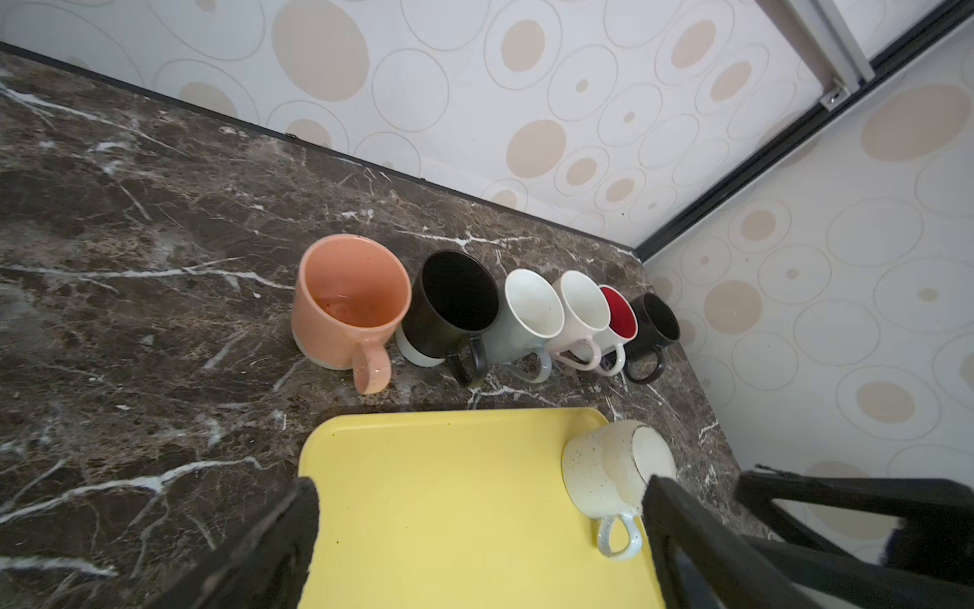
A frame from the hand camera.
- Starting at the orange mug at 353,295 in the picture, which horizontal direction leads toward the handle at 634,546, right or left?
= right
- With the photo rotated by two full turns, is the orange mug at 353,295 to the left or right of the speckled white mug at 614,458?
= left
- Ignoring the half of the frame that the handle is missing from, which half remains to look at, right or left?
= right
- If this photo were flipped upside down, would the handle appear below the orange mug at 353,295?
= no
